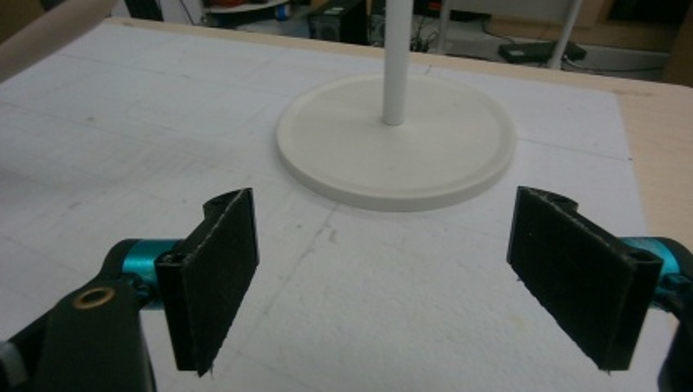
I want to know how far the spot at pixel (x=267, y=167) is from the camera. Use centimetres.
about 29.2 centimetres
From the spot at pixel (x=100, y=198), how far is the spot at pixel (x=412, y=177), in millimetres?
about 238 millimetres
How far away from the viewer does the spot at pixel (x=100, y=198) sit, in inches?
about 10.7 inches
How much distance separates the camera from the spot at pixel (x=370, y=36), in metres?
about 1.744 metres
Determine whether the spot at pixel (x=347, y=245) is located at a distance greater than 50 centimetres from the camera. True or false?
false
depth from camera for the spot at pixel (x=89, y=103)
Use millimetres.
about 393 millimetres
